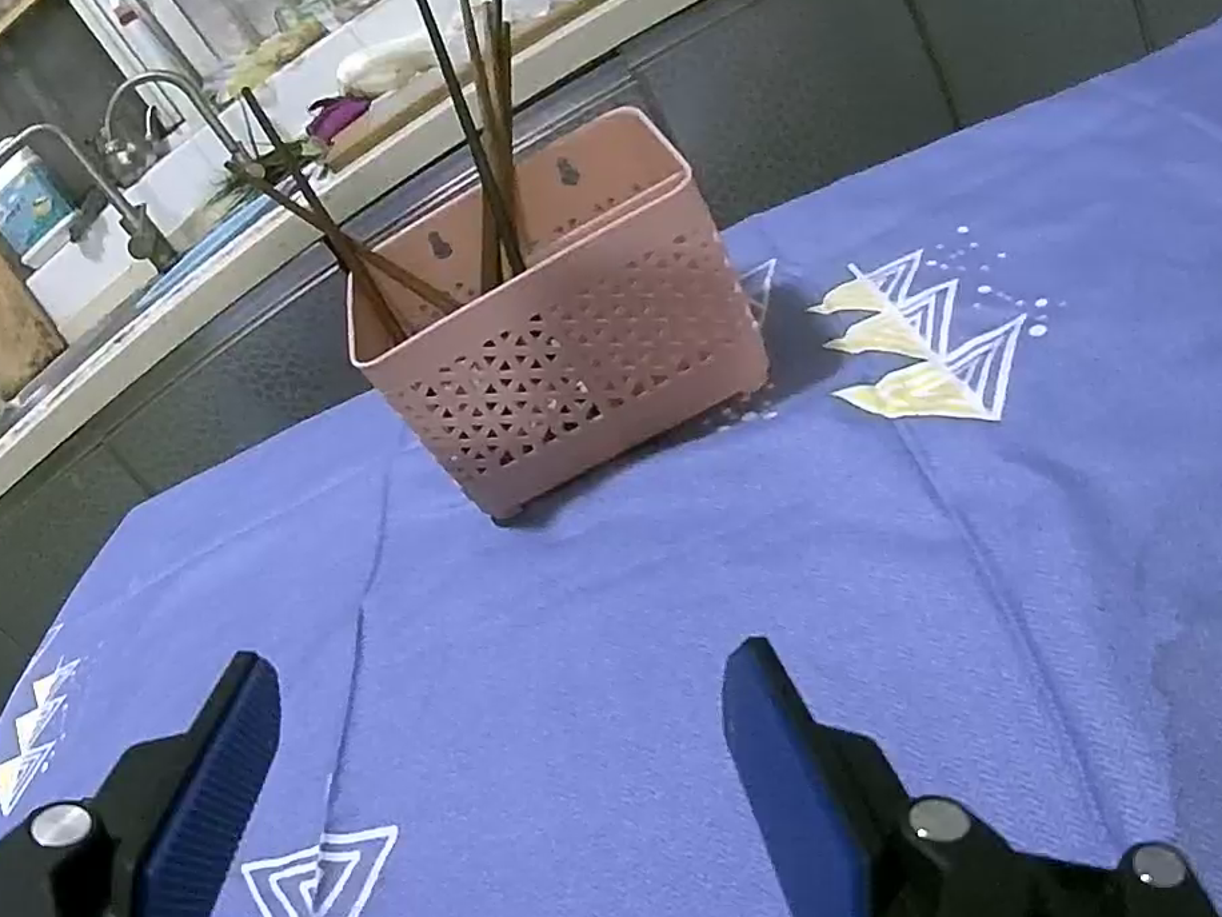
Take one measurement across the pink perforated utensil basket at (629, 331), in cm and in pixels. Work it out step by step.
Real size ≈ 15.8 cm
Edges: (387, 399), (717, 232)
Size in pixels = √((717 - 387)² + (399 - 232)²) = 370 px
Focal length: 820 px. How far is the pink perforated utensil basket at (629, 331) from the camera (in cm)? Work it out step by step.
Distance from the camera = focal length × real size / size in pixels = 820 × 15.8 / 370 = 35.0 cm
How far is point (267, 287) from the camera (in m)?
0.88
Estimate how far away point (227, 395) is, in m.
0.94
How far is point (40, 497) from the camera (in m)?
0.96
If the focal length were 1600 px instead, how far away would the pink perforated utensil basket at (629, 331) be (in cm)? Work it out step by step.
Distance from the camera = focal length × real size / size in pixels = 1600 × 15.8 / 370 = 68.3 cm
